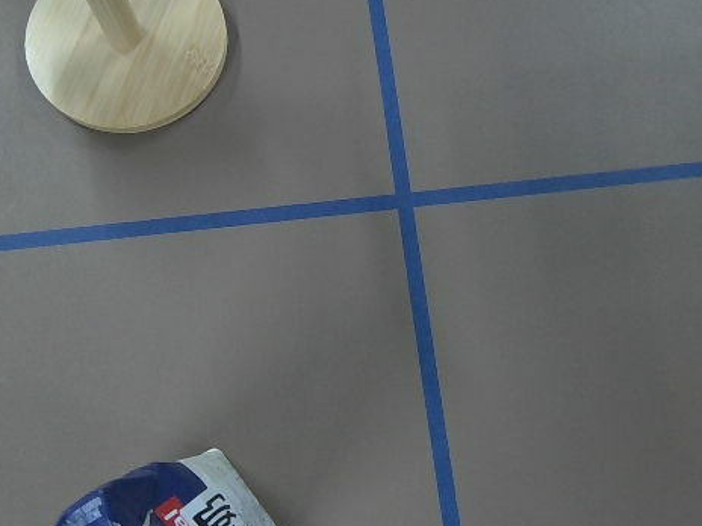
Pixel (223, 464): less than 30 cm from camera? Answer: no
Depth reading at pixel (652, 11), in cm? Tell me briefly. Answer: Looks like 48.3 cm.
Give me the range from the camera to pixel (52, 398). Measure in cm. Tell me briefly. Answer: 41.0 cm or so.
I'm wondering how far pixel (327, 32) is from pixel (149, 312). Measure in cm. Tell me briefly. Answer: 21.7 cm
